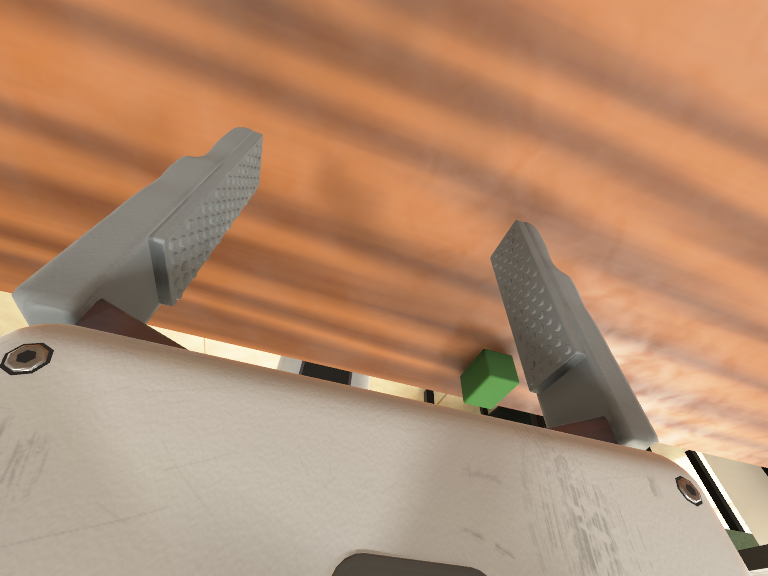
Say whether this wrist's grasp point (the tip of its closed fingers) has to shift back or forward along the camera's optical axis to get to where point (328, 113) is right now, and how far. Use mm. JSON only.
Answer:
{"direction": "forward", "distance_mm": 29}

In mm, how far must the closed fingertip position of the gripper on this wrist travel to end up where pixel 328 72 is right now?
73

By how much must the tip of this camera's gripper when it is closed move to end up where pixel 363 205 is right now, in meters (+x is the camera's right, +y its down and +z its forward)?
(-0.014, -0.014, 0.062)

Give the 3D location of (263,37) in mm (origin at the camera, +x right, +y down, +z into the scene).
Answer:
(-53, -111, 151)

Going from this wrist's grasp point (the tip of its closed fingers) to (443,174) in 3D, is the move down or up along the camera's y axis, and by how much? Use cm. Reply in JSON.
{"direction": "up", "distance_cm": 2.7}

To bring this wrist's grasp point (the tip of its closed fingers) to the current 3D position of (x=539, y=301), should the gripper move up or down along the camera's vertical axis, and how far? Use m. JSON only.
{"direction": "down", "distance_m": 0.040}

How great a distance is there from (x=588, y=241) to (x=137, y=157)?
0.270 metres

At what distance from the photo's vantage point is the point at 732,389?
308mm

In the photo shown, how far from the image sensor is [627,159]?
179mm

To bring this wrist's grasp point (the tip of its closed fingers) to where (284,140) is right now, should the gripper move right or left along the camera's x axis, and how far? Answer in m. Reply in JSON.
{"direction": "left", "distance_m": 0.055}

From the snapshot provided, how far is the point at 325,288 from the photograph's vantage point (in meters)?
0.250

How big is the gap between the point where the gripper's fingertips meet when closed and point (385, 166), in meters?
0.055

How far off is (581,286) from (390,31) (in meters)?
0.195

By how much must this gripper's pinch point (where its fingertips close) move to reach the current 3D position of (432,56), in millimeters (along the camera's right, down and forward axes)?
(19, -68, 11)

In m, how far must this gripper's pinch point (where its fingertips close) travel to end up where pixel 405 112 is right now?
0.059

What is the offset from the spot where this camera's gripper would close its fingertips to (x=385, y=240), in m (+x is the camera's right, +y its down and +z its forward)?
(-0.001, 0.005, 0.078)

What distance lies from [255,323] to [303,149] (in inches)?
6.09

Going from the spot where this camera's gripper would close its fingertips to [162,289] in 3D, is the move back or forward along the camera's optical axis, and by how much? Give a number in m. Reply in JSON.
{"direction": "back", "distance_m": 0.058}

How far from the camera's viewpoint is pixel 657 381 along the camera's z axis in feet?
1.003

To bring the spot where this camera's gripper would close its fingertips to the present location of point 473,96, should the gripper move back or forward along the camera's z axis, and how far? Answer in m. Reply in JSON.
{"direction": "forward", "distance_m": 0.021}
